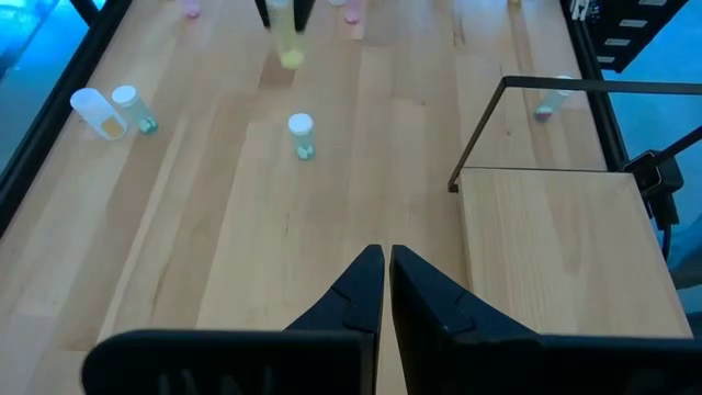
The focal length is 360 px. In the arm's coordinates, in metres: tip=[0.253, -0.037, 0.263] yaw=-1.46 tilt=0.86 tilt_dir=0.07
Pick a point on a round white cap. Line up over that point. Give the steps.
Round white cap: pixel (301, 124)
Going straight down, the gripper lands at: (354, 357)
Gap right in the image ≈ -0.061 m
Gap up in the image ≈ 0.234 m
Image right, in the arm's axes = (cos(yaw), sin(yaw)) = (cos(-1.46), sin(-1.46)) = (0.111, -0.994)
Image up, in the arm's axes = (-sin(yaw), cos(yaw)) = (0.994, 0.111)
Move = gap right × image right + gap up × image up = -0.061 × (0.111, -0.994) + 0.234 × (0.994, 0.111) = (0.226, 0.087) m
New position = tip + move = (0.253, -0.037) + (0.226, 0.087) = (0.479, 0.050) m
Distance to move = √(0.226² + 0.087²) = 0.242 m
Lined up before the move (within 0.02 m)? 0.242 ≥ 0.02, so no
